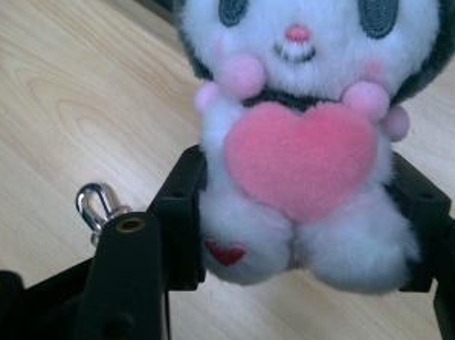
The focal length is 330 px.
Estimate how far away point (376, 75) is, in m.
0.061
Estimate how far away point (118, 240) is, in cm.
6.5
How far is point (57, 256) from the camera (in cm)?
21.7
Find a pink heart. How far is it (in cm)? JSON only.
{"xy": [300, 157], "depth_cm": 5.9}
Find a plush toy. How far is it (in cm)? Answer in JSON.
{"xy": [316, 46], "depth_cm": 5.9}
